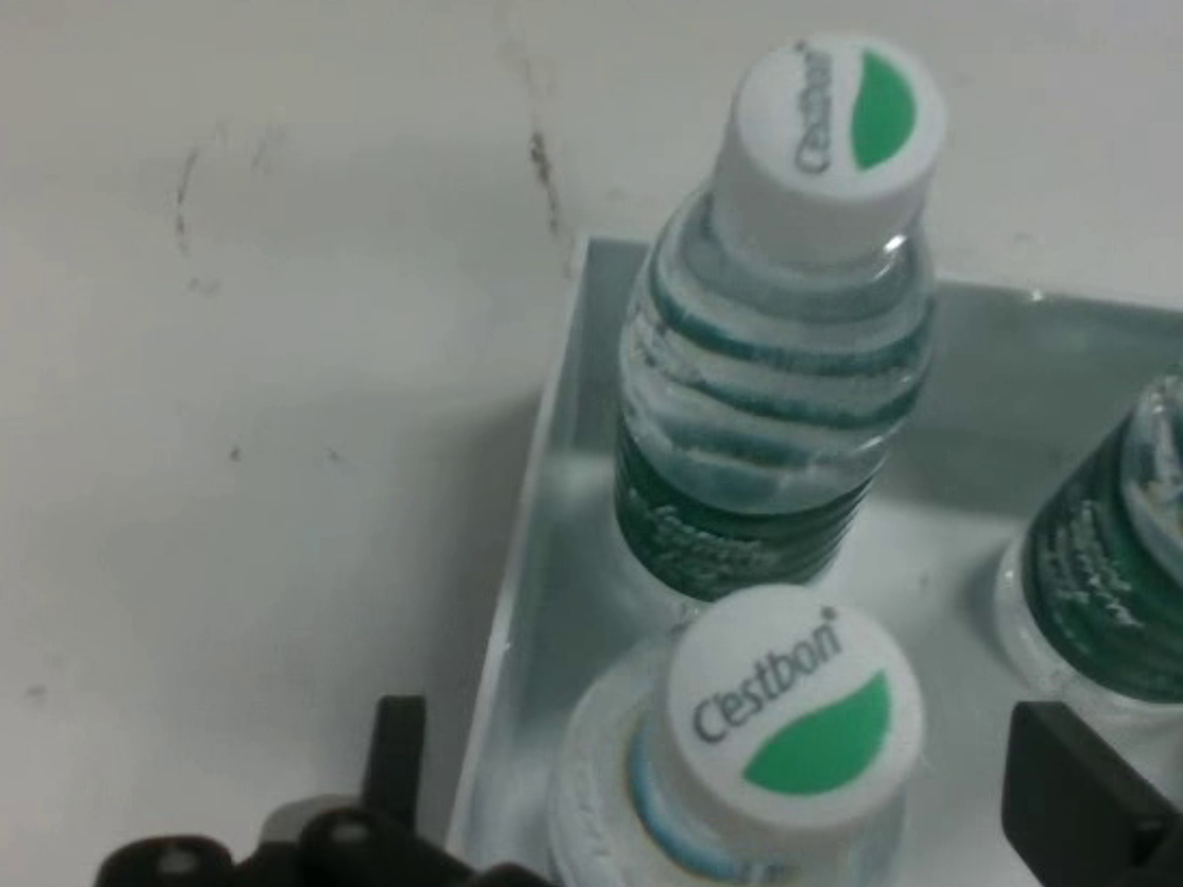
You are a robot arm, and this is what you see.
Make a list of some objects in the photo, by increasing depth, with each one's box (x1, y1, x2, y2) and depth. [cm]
- clear plastic water bottle: [615, 35, 946, 600], 23.0 cm
- clear plastic water bottle: [995, 369, 1183, 725], 29.3 cm

